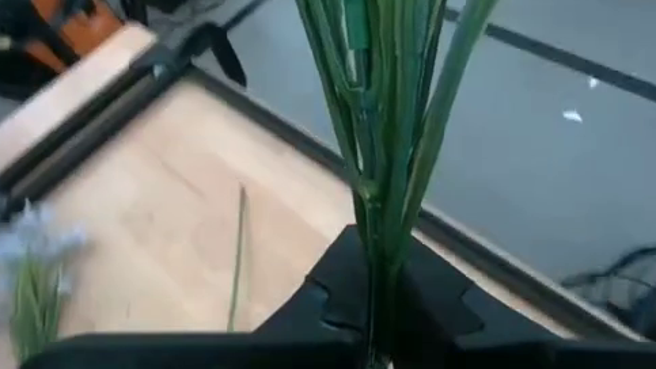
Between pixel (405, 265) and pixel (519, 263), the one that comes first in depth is pixel (405, 265).
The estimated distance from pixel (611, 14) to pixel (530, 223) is 3 ft.
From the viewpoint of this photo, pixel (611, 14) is 6 ft away.
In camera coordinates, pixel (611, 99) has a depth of 5 ft.
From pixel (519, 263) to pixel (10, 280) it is 2 ft.
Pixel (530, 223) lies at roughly 4 ft from the camera.
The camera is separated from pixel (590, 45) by 5 ft.
